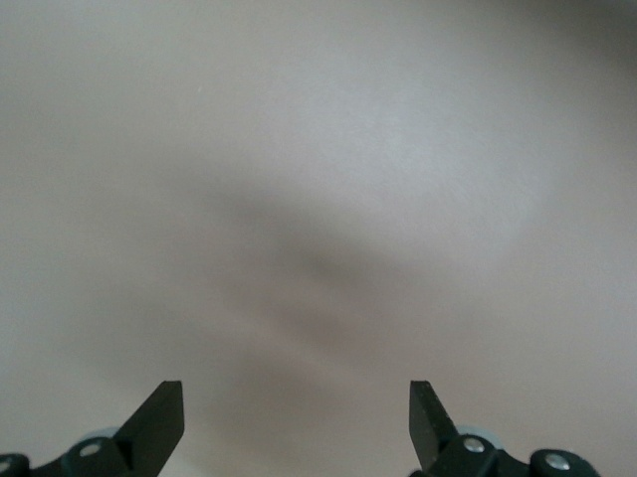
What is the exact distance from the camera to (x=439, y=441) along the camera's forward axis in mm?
111

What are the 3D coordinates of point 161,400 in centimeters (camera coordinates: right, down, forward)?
(-5.6, 5.6, 13.5)

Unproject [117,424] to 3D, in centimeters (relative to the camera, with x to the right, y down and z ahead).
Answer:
(-20.7, 18.5, 38.9)

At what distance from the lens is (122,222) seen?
0.345 meters

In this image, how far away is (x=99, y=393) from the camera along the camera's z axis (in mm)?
385

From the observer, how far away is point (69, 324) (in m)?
0.374

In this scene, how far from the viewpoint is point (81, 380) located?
0.384 meters

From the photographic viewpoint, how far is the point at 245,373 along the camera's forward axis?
14.44 inches

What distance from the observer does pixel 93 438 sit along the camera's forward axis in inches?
4.35

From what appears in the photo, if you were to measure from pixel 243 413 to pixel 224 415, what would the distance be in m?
0.019

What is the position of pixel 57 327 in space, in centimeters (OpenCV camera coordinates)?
(-26.0, 8.3, 37.5)

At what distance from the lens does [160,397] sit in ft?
0.447

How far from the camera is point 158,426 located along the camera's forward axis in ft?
0.425
